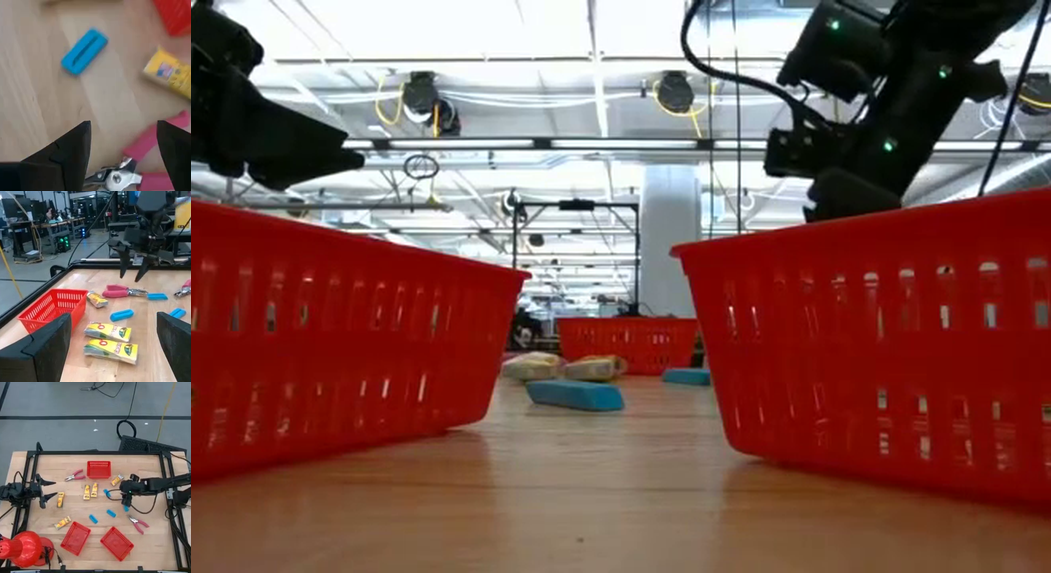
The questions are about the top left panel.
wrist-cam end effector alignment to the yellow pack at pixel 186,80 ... right 2.7 in, then up 0.4 in
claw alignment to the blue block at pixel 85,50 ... left 1.3 in, then up 1.5 in
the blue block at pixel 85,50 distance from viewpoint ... 7.1 in
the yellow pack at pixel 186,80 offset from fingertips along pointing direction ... 2.9 in
